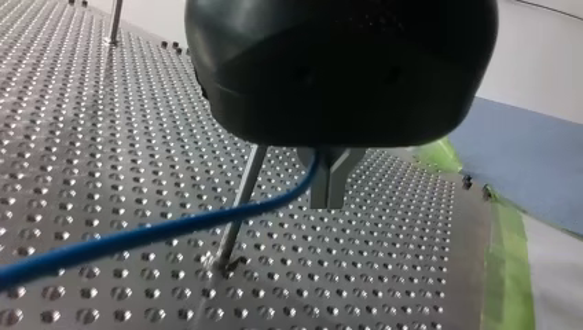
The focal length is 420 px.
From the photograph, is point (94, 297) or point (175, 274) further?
point (175, 274)

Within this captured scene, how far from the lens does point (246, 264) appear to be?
9.88 inches

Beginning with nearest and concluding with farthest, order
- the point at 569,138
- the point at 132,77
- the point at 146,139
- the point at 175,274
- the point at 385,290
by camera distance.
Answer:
the point at 175,274 → the point at 385,290 → the point at 146,139 → the point at 132,77 → the point at 569,138

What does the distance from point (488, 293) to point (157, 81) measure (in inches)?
16.83

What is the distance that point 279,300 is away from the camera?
23.2cm

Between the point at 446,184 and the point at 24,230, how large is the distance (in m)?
0.479

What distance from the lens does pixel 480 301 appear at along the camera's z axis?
31.0 centimetres

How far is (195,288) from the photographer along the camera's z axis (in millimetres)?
218

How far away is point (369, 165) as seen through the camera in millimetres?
511

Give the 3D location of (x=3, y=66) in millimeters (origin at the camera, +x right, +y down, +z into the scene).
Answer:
(-274, -104, 390)

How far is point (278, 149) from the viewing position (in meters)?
0.451

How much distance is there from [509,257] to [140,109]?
388mm

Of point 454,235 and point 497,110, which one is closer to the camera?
point 454,235

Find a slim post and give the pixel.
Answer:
(241, 202)

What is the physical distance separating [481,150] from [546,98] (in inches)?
16.45

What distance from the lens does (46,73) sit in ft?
1.352

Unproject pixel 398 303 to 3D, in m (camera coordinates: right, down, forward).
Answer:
(0.066, 0.081, 0.270)

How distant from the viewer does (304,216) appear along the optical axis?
336mm
